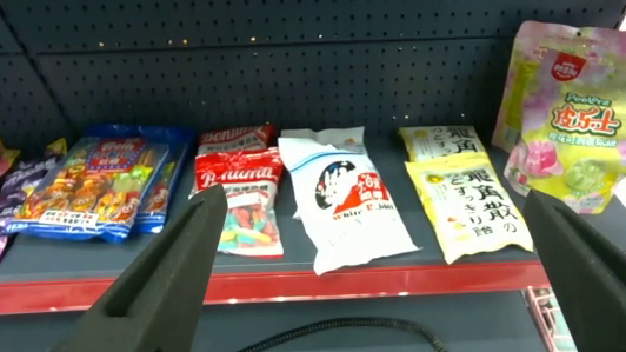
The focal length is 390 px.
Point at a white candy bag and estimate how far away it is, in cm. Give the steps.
Position in the image: (353, 224)
Endpoints: (298, 207), (381, 182)
Apparent span = sqrt((381 - 298)^2 + (207 - 182)^2) = 87 px
True span ≈ 11.0 cm
Depth = focal length * true span / apparent span = 390 * 11.0 / 87 = 49.3 cm
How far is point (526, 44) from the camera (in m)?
0.525
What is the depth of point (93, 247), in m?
0.476
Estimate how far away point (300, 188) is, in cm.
49.1
